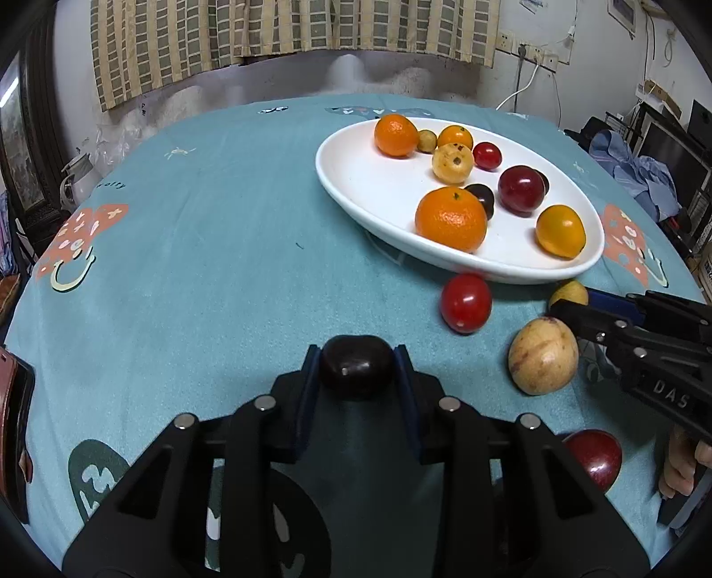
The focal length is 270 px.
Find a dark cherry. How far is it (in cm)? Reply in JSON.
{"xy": [354, 364], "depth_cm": 10.4}
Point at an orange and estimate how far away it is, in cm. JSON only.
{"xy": [451, 217], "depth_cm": 14.2}
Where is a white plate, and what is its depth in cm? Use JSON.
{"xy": [379, 189], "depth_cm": 21.4}
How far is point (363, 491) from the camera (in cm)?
8.7
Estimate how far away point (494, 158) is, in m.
0.24
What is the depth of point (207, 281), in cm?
15.2
